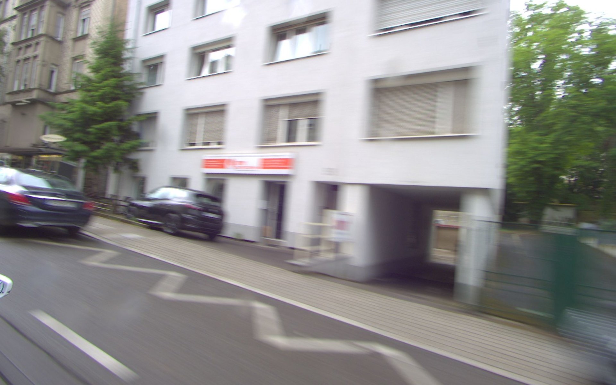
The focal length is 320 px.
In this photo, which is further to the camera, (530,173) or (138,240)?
(530,173)

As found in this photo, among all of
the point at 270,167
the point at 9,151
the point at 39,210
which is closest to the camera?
the point at 39,210

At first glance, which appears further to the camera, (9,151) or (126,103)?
(9,151)

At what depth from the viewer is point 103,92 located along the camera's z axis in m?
14.8

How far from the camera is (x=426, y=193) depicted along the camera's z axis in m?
11.6

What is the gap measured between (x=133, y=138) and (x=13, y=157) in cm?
1054

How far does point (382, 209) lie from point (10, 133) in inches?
994

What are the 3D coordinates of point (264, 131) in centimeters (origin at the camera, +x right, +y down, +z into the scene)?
(-181, -272, 1283)

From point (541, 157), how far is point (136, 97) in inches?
1221

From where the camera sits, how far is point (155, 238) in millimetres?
8987

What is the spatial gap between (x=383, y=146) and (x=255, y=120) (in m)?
5.64

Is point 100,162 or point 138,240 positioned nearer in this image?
point 138,240

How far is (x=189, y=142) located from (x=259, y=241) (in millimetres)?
6200

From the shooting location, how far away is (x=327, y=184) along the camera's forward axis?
466 inches

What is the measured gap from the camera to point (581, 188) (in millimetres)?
65762

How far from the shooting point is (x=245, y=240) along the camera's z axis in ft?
41.5

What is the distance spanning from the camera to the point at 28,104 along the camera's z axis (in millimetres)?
20442

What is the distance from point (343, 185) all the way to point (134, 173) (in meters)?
11.3

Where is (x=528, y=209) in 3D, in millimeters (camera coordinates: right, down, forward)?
(21814, 753, 31506)

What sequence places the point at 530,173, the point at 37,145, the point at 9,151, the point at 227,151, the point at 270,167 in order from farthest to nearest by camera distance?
the point at 530,173
the point at 37,145
the point at 9,151
the point at 227,151
the point at 270,167

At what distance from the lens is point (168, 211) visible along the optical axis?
33.5 feet

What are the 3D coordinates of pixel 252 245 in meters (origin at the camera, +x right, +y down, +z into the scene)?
(-2.03, 1.53, 11.36)

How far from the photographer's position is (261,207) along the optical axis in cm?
1238
